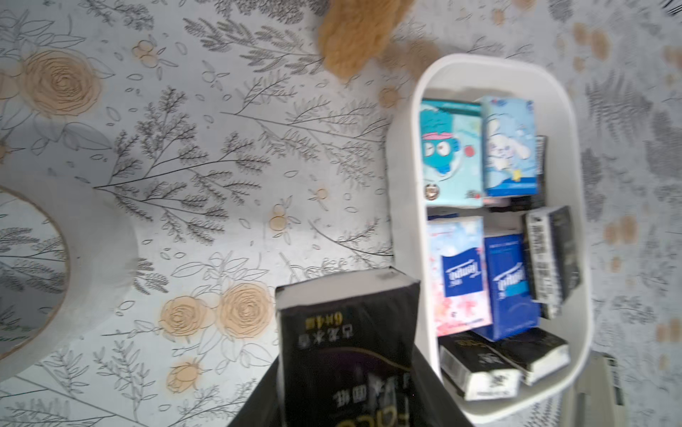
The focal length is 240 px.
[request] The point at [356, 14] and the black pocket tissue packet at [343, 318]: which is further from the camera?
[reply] the point at [356, 14]
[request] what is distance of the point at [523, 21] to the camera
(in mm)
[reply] around 282 millimeters
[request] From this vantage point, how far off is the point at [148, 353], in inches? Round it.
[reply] around 6 inches
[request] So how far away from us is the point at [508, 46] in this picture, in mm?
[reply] around 274 millimeters
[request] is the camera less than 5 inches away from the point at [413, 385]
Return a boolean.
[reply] true
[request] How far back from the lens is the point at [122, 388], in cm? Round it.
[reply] around 16 centimeters
